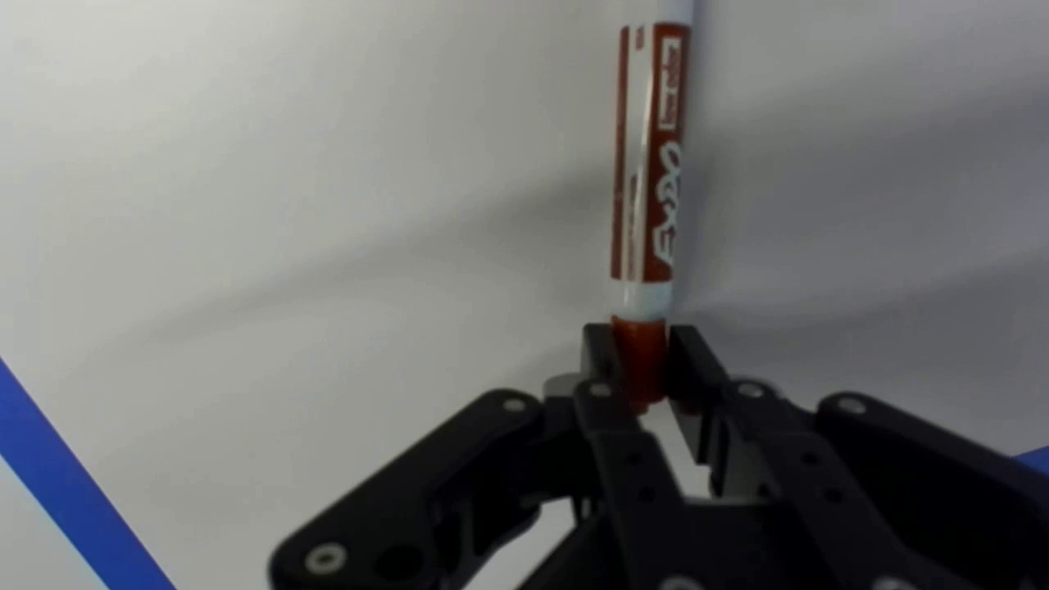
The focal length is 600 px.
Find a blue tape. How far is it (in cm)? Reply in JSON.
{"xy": [49, 469], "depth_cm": 21.0}
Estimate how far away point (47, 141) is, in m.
0.170
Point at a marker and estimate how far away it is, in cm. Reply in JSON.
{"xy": [657, 31], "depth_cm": 14.2}
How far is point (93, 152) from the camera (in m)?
0.171
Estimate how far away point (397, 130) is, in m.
0.169
